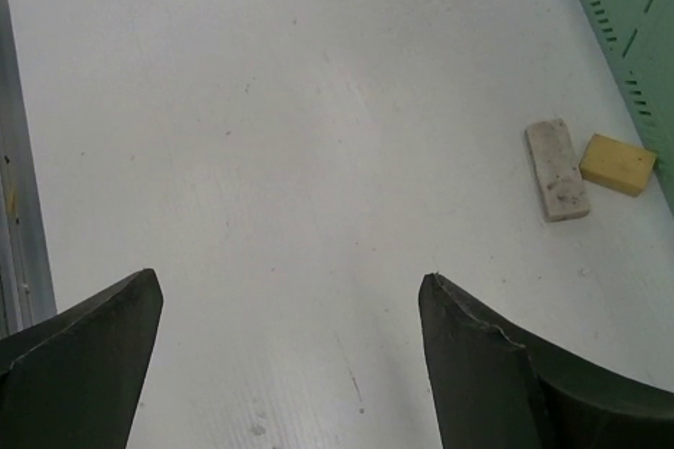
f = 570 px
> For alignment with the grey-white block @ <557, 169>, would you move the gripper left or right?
Right
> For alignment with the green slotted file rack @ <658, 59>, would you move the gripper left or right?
Right
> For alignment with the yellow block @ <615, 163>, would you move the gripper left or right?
Right
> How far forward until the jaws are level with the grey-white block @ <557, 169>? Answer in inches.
5.0 in
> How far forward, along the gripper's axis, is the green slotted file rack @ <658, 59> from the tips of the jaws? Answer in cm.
14.8 cm
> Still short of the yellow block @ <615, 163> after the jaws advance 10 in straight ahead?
No
